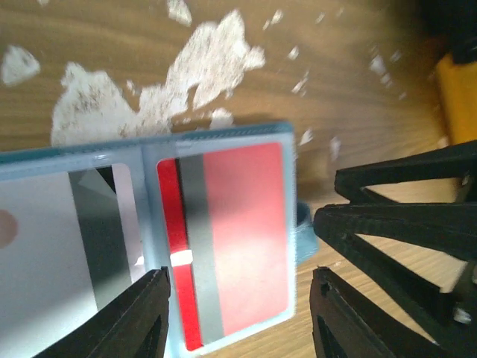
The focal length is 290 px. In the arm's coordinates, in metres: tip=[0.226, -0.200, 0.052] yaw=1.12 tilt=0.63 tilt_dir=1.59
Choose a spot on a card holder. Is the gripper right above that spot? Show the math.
Card holder: at (197, 204)
Where the gripper would land: (201, 256)
Error right in the image ~ -0.001 m
Error up in the image ~ 0.022 m
Image right, in the arm's axes = (cos(yaw), sin(yaw)) = (cos(1.12), sin(1.12)) = (0.436, 0.900)
Image up, in the arm's axes = (-sin(yaw), cos(yaw)) = (-0.900, 0.436)
Move = error right * image right + error up * image up = -0.001 * (0.436, 0.900) + 0.022 * (-0.900, 0.436) = (-0.020, 0.009) m
Target = tip + move = (0.226, -0.200) + (-0.020, 0.009) = (0.206, -0.191) m
Distance to move = sqrt((-0.020)**2 + 0.009**2) = 0.022 m
Lined up (within 0.02 m)? 0.022 >= 0.02, so no
